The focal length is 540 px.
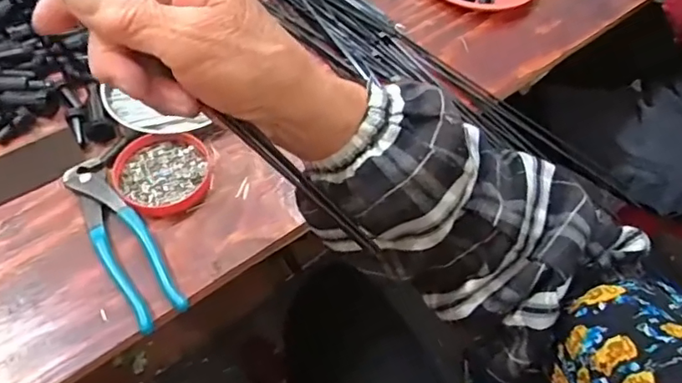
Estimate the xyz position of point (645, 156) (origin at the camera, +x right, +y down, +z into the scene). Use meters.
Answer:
(0.444, -0.052, 0.770)

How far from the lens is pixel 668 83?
0.83m

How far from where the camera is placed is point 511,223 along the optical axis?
0.29m

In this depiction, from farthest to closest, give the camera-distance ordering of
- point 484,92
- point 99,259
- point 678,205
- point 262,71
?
point 678,205 → point 484,92 → point 99,259 → point 262,71

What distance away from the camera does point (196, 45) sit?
226 mm

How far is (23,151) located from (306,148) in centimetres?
37.5

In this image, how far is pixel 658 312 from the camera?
26.7 centimetres

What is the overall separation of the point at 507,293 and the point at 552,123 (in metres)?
0.67

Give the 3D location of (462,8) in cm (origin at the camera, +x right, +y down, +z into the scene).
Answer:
(14.9, -22.5, 64.2)

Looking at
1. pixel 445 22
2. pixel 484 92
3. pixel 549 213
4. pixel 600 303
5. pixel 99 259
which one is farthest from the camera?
pixel 445 22

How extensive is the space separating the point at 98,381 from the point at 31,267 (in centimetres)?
81.3

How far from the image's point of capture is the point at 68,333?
0.43 m

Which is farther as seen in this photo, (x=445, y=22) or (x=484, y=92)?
(x=445, y=22)

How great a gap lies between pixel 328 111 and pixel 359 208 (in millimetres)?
53

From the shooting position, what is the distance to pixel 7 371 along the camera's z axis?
411 millimetres

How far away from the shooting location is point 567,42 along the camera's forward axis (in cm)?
62.9

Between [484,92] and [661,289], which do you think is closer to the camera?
[661,289]

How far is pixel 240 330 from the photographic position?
1.27 metres

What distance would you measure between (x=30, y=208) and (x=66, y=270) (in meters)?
0.07

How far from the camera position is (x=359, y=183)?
276mm

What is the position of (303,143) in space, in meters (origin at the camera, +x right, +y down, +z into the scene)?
(-0.019, -0.025, 0.277)

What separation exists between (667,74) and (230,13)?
2.710ft

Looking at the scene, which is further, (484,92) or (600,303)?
(484,92)
